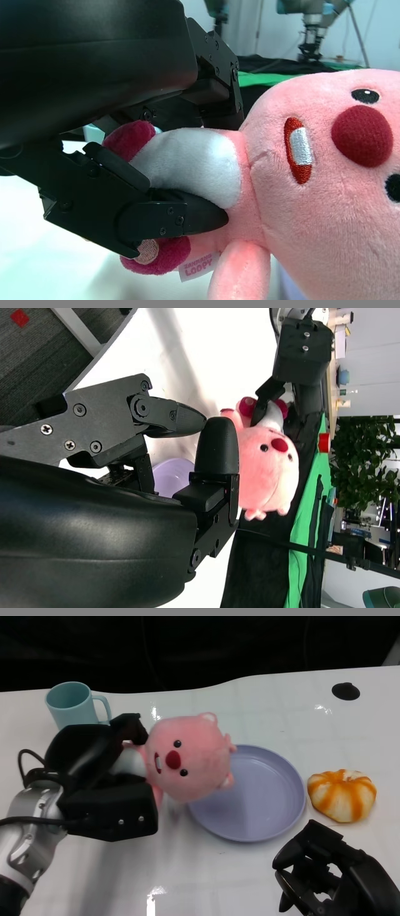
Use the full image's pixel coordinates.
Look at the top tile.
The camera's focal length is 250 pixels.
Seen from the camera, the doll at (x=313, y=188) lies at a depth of 3.4 in.
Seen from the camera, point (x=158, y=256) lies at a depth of 4.1 in.
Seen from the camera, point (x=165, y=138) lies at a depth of 4.2 in.
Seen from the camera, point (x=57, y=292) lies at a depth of 8.3 in.
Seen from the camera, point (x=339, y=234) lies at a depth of 3.2 in.
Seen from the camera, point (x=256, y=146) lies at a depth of 3.9 in.
